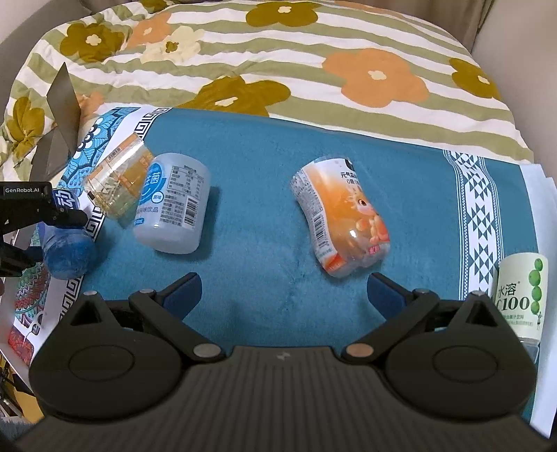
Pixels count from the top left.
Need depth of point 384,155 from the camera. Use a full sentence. Point 384,155 appears at a camera distance of 0.270 metres.
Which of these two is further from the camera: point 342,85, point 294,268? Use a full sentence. Comparing point 294,268 and point 342,85, the more distant object is point 342,85.
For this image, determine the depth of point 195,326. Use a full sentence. In camera coordinates, point 195,326 has a depth of 0.207 metres.
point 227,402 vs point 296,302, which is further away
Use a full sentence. Between point 296,302 and point 227,402, the one that lies farther from the camera is point 296,302.
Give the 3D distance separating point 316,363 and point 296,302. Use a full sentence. From point 316,363 to point 296,302 it is 0.165 metres.
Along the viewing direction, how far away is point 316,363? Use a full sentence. The camera is separated from point 316,363 by 0.053 metres.
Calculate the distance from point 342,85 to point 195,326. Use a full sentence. Between point 342,85 and point 195,326, the distance is 0.608 metres.
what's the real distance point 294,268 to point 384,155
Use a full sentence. As the crow flies, point 294,268 to point 384,155 is 0.160 metres.
